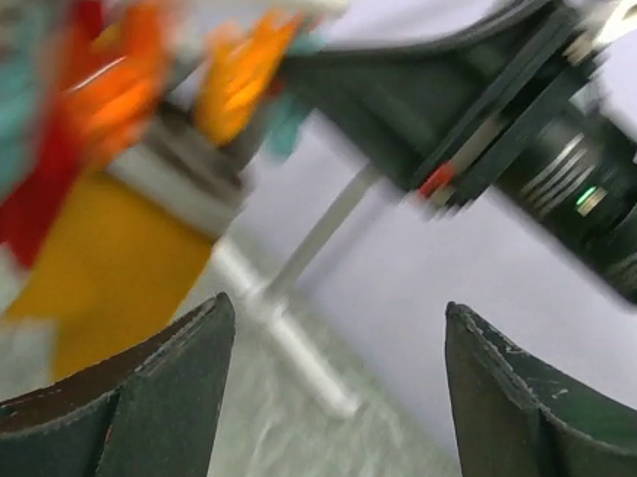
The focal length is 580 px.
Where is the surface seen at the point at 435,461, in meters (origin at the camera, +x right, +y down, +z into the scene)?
(0.166, 0.315, 0.793)

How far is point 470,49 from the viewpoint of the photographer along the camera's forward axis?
21.9 centimetres

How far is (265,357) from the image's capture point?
2.473 feet

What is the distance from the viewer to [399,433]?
2.590 feet

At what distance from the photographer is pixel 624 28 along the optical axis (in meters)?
0.216

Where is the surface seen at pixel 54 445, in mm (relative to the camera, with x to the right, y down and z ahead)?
(-30, 24, 67)

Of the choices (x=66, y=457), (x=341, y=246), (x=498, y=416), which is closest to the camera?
(x=66, y=457)

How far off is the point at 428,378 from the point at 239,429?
302 mm

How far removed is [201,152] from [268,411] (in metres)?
0.497

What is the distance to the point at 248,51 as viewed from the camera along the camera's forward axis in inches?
8.82

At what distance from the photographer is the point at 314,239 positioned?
0.697m

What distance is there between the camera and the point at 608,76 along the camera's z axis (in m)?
0.614

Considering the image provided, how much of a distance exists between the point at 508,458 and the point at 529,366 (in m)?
0.019

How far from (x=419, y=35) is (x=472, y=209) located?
0.755ft

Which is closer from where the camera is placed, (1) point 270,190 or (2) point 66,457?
(2) point 66,457

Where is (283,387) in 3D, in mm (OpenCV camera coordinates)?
(-44, 191, 738)

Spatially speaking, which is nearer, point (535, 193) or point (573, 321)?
point (535, 193)

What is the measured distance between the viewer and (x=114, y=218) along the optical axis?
0.281m

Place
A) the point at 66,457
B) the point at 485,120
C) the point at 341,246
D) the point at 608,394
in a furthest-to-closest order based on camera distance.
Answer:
1. the point at 341,246
2. the point at 608,394
3. the point at 485,120
4. the point at 66,457

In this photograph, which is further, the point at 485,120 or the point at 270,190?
the point at 270,190

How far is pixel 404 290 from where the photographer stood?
0.816 m

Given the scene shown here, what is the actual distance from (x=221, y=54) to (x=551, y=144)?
0.136 meters

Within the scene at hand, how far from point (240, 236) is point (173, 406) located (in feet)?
2.599
